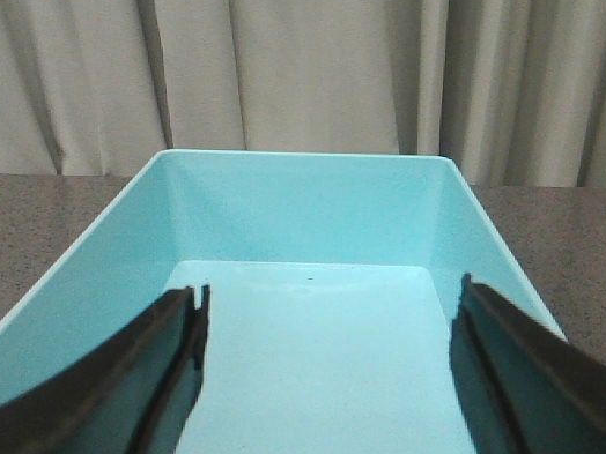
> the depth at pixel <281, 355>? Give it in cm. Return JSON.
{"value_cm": 38.9}
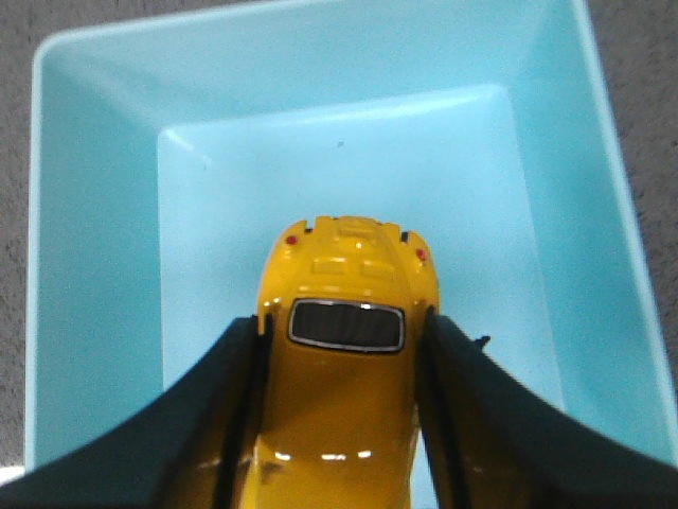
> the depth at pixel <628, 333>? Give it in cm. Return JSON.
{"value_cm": 19.9}
